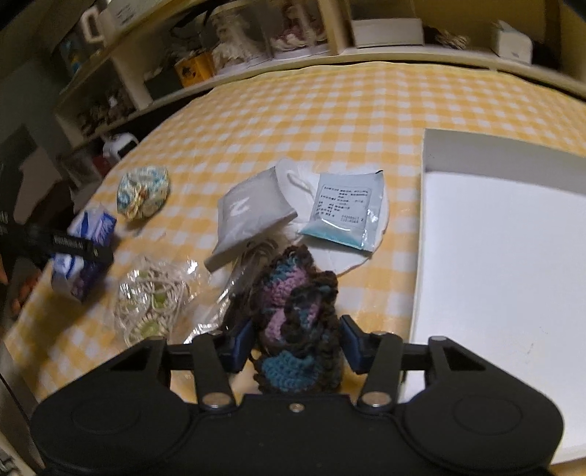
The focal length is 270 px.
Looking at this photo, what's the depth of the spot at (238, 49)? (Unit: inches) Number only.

22.9

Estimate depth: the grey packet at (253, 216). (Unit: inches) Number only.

8.1

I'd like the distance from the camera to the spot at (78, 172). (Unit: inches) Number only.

47.4

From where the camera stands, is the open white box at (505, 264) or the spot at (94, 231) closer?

open white box at (505, 264)

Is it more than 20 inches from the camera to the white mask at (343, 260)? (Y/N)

N.

